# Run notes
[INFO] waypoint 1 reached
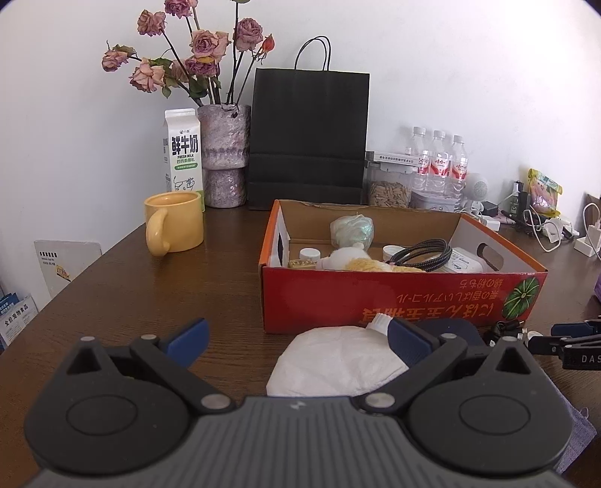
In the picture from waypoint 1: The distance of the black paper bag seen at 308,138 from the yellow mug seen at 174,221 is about 34.6 cm.
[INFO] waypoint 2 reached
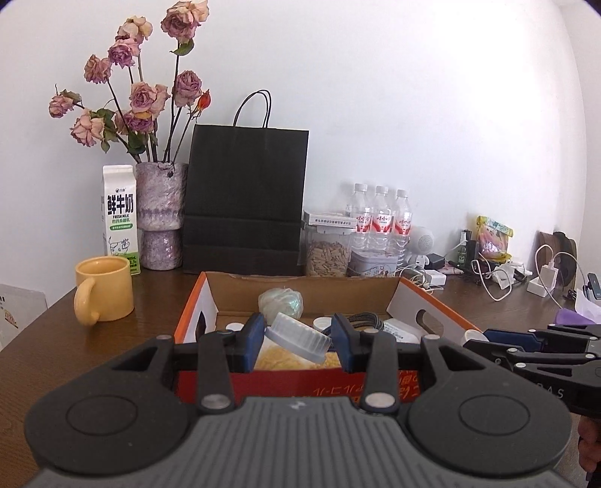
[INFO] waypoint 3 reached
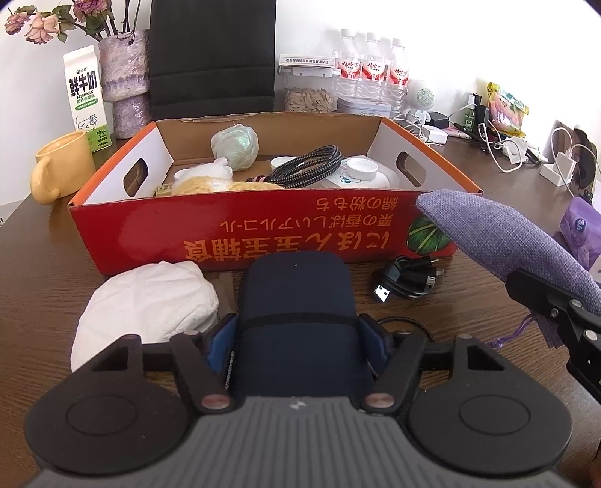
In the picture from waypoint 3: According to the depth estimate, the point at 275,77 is 50.0 cm from the camera.
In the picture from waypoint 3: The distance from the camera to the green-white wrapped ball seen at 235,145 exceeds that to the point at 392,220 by 11.2 cm.
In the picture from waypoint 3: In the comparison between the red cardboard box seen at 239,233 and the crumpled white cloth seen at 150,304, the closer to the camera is the crumpled white cloth.
